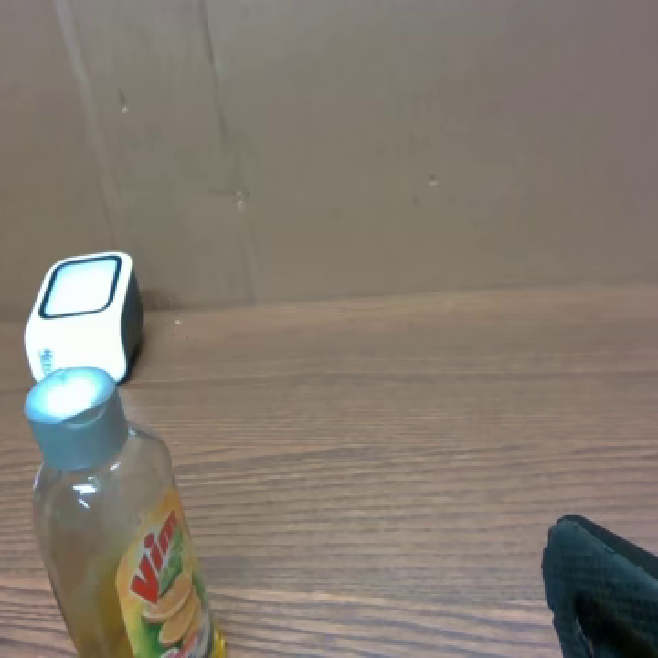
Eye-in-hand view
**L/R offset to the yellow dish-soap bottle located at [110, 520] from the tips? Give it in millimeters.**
55 to the left

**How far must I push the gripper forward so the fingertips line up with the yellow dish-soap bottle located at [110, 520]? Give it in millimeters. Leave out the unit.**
92

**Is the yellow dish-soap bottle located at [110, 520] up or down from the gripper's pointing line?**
down

